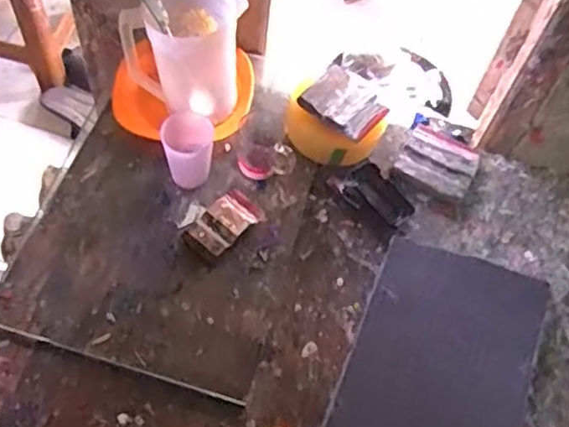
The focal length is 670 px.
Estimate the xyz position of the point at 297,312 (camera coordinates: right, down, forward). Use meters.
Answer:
(0.017, 0.140, 0.960)

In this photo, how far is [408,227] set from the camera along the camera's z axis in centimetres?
102.3

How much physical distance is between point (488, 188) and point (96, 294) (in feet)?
2.072

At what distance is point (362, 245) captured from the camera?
3.346 ft

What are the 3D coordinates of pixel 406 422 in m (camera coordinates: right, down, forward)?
(0.154, 0.269, 0.888)

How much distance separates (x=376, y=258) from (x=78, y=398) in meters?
0.468

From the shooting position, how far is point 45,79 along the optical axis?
6.949 feet

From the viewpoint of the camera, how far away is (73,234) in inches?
39.01

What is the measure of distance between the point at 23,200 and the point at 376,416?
1386mm

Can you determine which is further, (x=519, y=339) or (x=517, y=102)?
(x=517, y=102)

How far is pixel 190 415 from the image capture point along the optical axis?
2.864 feet

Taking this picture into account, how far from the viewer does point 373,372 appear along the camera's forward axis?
35.65 inches

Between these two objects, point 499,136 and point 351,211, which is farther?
point 499,136

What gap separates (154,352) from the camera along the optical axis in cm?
90.6

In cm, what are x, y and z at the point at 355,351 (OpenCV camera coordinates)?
(9.3, 18.4, 91.4)

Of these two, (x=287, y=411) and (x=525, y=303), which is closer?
(x=287, y=411)

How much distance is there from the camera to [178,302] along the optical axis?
941mm

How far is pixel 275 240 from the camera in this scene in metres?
1.011

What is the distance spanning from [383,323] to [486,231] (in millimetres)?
248

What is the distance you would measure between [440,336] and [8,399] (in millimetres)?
585

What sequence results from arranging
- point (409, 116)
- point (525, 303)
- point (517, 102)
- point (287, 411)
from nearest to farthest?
1. point (287, 411)
2. point (525, 303)
3. point (517, 102)
4. point (409, 116)

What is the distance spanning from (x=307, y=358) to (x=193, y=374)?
15.5 centimetres

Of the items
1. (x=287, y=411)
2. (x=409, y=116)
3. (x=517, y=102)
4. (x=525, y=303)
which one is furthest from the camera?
(x=409, y=116)
